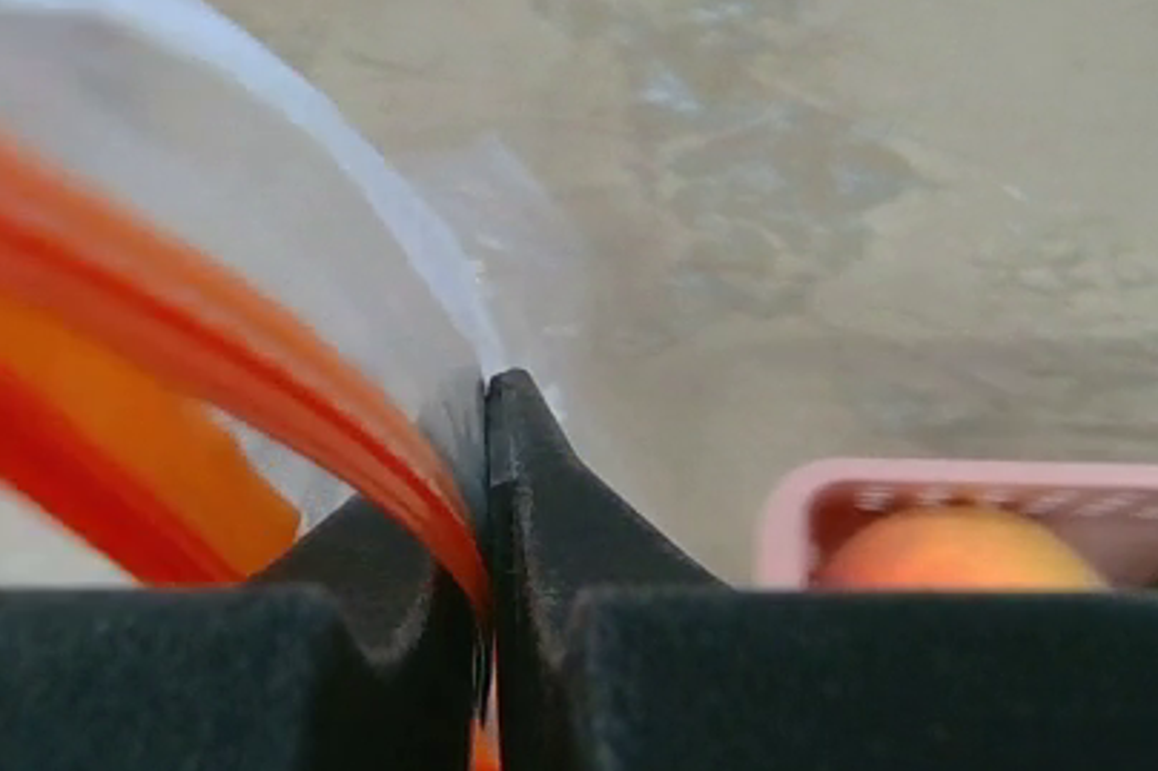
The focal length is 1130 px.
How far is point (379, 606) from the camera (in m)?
0.075
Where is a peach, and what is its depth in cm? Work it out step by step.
Pixel: (955, 546)
Endpoints: (841, 547), (1067, 547)
Apparent size = 1067 - 841 = 226 px
True size ≈ 5.5 cm
Distance from the camera = focal length × true size / apparent size = 1130 × 5.5 / 226 = 27.5 cm
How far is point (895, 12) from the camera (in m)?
0.389
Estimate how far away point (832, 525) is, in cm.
29.8
